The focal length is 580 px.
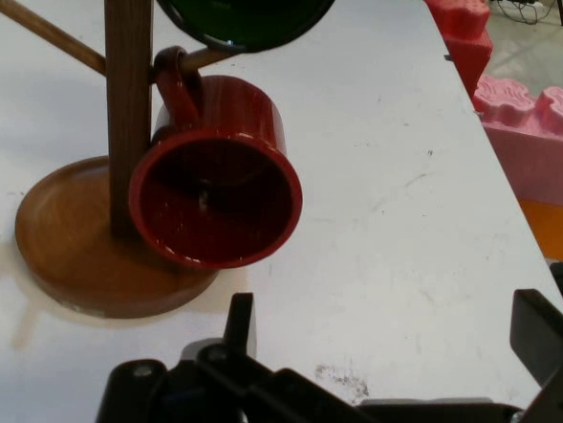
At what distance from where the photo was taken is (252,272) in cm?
41.6

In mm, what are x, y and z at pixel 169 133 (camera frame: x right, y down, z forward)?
(-61, -42, 313)

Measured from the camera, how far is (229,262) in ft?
1.17

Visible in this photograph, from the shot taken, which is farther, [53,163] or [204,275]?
[53,163]

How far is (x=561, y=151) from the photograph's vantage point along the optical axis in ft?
3.71

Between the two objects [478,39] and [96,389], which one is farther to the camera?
[478,39]

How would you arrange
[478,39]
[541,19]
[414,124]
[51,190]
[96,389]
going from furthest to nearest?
[541,19] > [478,39] > [414,124] > [51,190] > [96,389]

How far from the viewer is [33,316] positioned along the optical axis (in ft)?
1.18

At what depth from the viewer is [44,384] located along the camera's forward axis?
12.94 inches

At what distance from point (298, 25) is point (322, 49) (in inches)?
17.27

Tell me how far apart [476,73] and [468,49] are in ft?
0.18

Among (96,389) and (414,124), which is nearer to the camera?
(96,389)

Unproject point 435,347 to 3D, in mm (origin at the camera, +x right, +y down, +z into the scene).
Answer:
(103, 92, 393)

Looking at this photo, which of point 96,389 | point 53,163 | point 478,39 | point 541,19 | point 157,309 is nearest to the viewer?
point 96,389

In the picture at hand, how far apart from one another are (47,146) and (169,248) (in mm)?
196

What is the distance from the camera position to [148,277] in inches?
14.73

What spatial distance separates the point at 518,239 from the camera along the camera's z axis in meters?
0.49

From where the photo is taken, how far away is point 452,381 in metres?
0.38

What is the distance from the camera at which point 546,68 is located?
2083 millimetres

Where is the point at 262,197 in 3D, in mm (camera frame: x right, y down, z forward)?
(-13, -10, 397)

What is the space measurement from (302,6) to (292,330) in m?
0.21

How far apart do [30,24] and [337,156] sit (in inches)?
12.01

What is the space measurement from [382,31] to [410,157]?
0.28 metres
